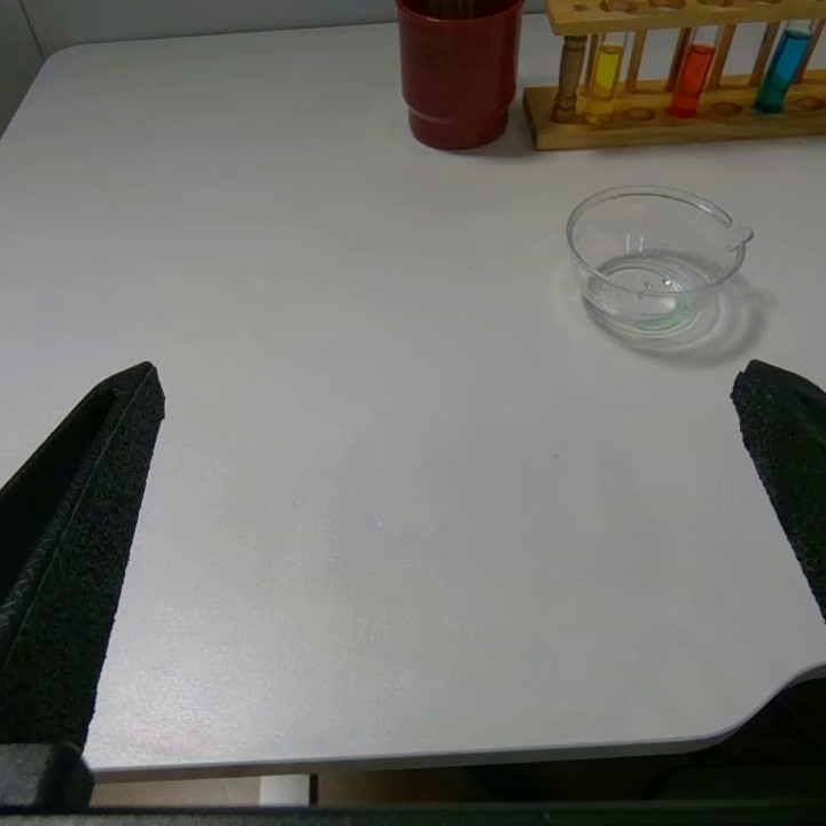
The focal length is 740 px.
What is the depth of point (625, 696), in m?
0.267
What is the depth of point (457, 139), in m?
0.496
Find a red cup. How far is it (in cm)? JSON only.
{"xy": [461, 53], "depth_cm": 45.0}
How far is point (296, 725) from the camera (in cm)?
26.7
